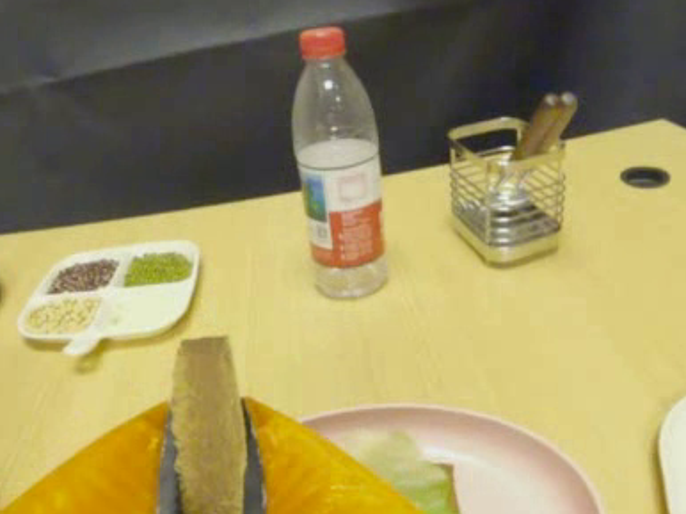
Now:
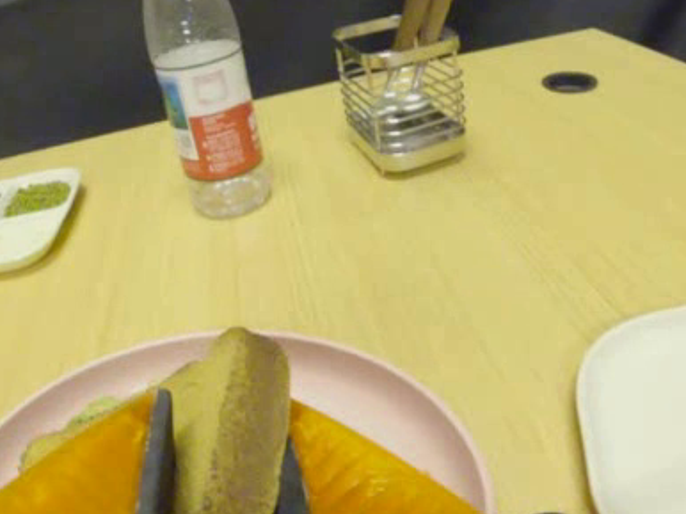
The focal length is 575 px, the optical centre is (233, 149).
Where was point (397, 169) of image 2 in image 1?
[501, 261]
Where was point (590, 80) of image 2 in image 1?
[663, 175]
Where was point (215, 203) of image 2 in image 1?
[337, 286]
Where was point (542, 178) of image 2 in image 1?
[625, 268]
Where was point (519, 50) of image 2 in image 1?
[597, 142]
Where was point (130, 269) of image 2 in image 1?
[263, 343]
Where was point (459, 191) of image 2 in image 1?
[554, 279]
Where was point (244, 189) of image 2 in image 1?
[365, 274]
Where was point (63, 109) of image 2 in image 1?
[162, 173]
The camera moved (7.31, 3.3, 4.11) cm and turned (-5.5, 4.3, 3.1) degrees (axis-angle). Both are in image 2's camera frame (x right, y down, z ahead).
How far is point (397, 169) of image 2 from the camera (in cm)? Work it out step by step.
Same point in image 1: (501, 261)
Lens distortion: too large to triangulate
Depth by eye ~ 42.3 cm
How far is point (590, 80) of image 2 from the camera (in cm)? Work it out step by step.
Same point in image 1: (663, 175)
Lens distortion: too large to triangulate
Depth by eye ~ 48.7 cm
